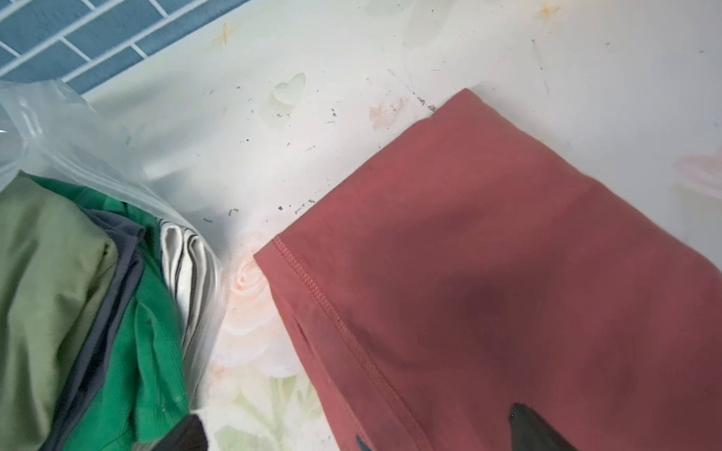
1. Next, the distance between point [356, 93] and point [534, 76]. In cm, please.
13.3 centimetres
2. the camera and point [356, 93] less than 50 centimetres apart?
Yes
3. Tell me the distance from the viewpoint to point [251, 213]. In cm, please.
28.0 centimetres
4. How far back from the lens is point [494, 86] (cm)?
25.1 centimetres
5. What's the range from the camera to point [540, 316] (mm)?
167 millimetres
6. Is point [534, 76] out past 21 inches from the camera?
No
